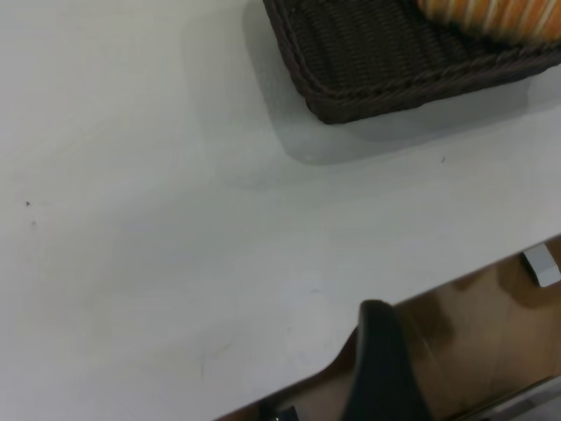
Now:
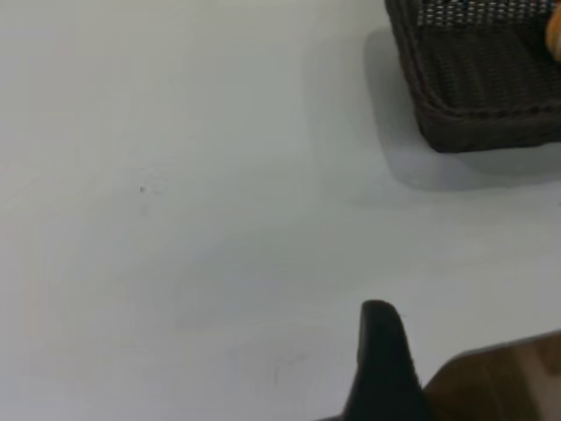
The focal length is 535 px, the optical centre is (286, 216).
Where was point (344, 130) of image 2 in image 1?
[234, 110]
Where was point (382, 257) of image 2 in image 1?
[285, 236]
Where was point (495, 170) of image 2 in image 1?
[381, 136]
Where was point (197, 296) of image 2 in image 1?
[106, 303]
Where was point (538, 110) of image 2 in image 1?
[411, 83]
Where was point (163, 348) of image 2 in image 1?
[79, 362]
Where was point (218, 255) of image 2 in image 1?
[122, 258]
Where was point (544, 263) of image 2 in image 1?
[431, 220]
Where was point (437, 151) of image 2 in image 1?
[325, 123]
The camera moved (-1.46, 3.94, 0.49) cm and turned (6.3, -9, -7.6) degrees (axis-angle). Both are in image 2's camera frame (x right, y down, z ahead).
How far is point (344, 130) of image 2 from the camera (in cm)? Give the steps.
Match in image 1: (234, 110)
Lens distortion: small
With the camera's turn undone = (234, 110) rotated by (-6.3, 9, 7.6) degrees = (329, 170)
Disparity in y = 170 - 130 = 40 px
Pixels from centre = 170 - 216 = -46 px
Depth = (focal length · move down - pixels from centre · move ahead) / disparity = (535 · 3.94 - (-46) · 0.49) / 40 = (2107.9 - (-22.54)) / 40 = 2130.44 / 40 = 53.3 cm
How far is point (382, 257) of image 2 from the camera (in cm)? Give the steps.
Match in image 1: (285, 236)
Lens distortion: small
With the camera's turn undone = (285, 236) rotated by (-6.3, 9, 7.6) degrees = (363, 301)
Disparity in y = 301 - 257 = 44 px
Pixels from centre = 301 - 216 = 85 px
Depth = (focal length · move down - pixels from centre · move ahead) / disparity = (535 · 3.94 - 85 · 0.49) / 44 = (2107.9 - 41.65) / 44 = 2066.25 / 44 = 47.0 cm
